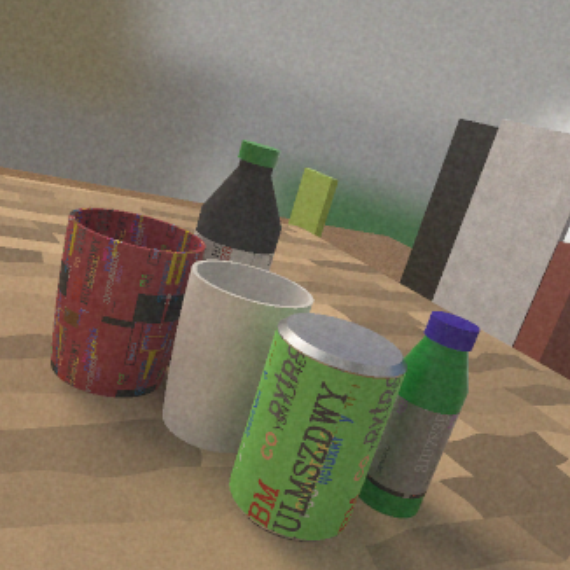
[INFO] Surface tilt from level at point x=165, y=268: 89 deg
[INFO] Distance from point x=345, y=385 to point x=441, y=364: 8.6 cm
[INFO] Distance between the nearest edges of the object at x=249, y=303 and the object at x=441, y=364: 2.7 cm
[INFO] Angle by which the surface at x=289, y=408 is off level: 90 deg
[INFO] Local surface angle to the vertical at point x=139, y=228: 1 deg
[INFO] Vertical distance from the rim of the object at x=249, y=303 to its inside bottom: 10.4 cm
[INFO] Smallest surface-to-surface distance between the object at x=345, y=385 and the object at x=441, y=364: 1.8 cm
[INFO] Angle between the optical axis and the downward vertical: 75 deg
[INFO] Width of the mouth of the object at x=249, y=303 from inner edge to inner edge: 7.6 cm
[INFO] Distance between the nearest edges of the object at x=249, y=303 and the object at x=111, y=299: 0.5 cm
